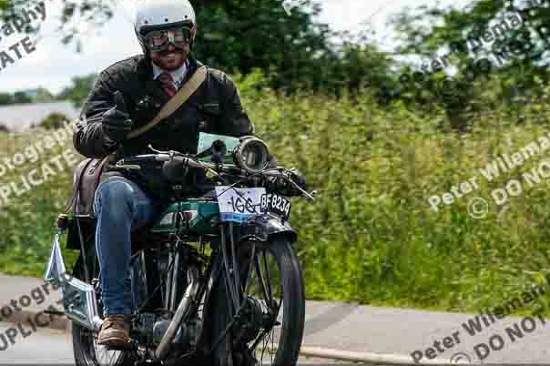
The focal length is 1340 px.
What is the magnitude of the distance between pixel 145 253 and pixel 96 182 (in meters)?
0.54

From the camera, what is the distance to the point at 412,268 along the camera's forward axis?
12.7m

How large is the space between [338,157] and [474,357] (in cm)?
527

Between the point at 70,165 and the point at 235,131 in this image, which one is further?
the point at 70,165

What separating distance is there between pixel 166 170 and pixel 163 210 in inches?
13.6

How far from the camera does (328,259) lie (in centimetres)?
1348

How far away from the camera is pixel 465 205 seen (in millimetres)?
13171

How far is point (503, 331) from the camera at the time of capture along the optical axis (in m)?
10.1

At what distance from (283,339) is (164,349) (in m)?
0.85

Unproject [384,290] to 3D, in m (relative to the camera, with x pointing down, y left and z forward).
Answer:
(1.02, -1.03, 12.60)

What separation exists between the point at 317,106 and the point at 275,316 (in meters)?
8.51

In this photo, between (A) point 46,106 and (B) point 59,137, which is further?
(A) point 46,106

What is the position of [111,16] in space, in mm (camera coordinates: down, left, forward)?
(-2833, 2786, 22716)

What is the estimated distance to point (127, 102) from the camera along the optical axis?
295 inches

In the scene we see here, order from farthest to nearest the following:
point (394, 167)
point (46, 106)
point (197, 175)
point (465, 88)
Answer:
point (46, 106), point (465, 88), point (394, 167), point (197, 175)

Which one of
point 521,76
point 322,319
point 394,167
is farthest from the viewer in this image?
point 521,76

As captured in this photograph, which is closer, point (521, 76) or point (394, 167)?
point (394, 167)

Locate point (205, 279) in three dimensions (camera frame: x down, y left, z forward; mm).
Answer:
(512, 371, 7118)

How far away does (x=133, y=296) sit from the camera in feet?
24.6

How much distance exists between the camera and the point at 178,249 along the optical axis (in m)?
7.25

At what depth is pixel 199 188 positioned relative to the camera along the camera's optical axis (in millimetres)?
7397

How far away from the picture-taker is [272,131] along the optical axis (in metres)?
14.9

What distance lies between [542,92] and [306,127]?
4215mm
